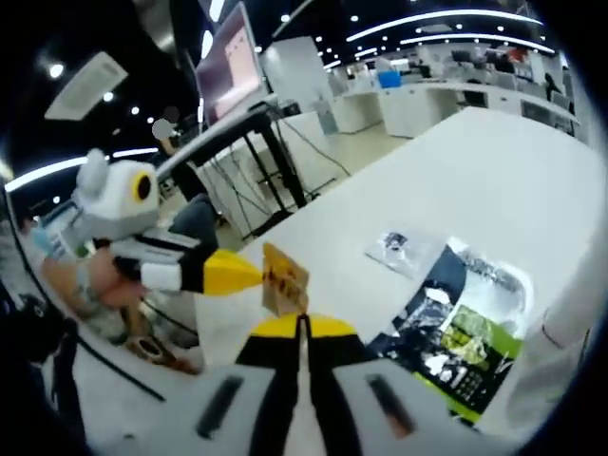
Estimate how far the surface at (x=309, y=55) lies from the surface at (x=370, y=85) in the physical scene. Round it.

1.7 m

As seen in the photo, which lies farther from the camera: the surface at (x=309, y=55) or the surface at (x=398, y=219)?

The surface at (x=309, y=55)

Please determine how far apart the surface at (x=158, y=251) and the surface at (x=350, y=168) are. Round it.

2.1 m

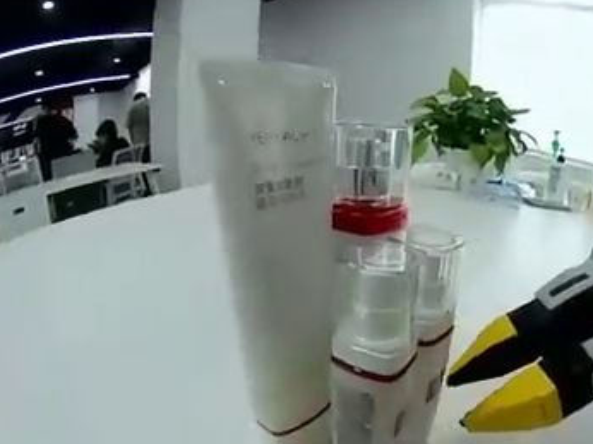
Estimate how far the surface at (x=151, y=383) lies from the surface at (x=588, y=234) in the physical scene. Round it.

0.9 m

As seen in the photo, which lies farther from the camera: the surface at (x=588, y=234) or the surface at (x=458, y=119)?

The surface at (x=458, y=119)

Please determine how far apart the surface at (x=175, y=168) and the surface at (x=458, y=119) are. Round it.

2.1 m

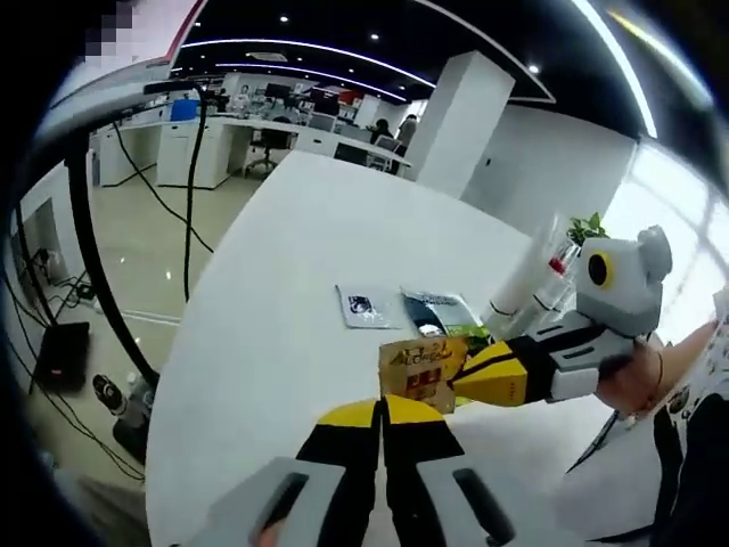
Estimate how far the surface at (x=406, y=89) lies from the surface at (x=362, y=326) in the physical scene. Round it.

6.1 m

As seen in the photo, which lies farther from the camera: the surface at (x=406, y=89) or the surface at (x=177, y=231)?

The surface at (x=406, y=89)

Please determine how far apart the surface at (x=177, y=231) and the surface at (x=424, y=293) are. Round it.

1.8 m

